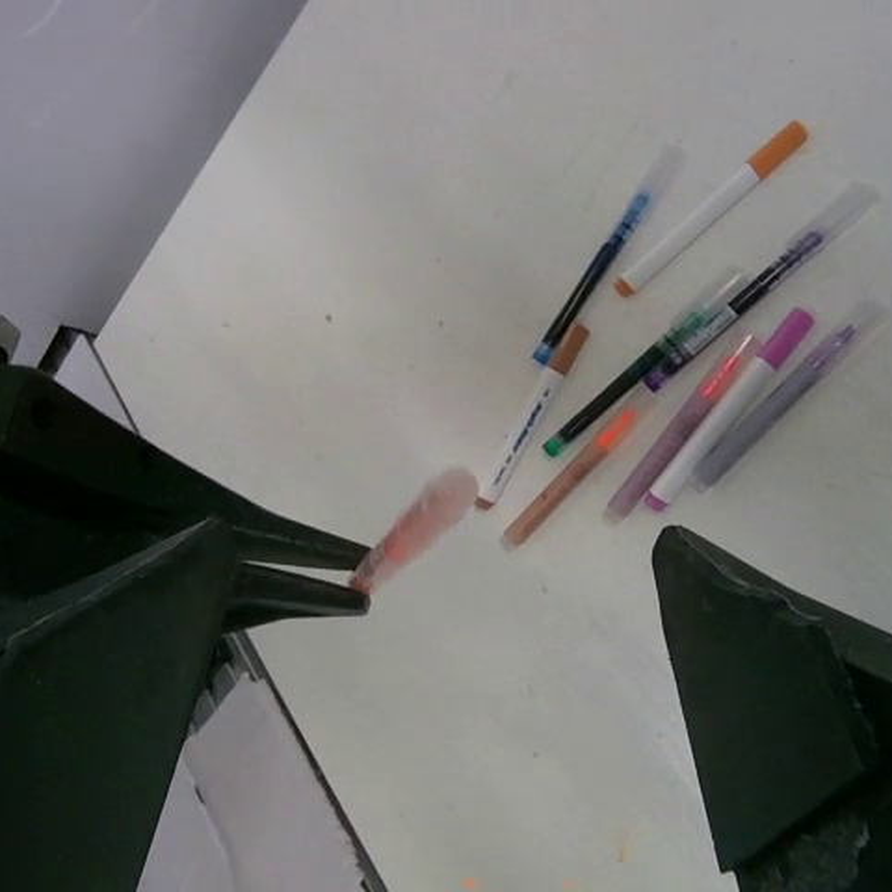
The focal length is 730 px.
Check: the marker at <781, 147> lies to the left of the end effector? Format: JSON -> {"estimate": false}
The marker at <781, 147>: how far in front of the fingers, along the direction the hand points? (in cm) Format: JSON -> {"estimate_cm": 28.0}
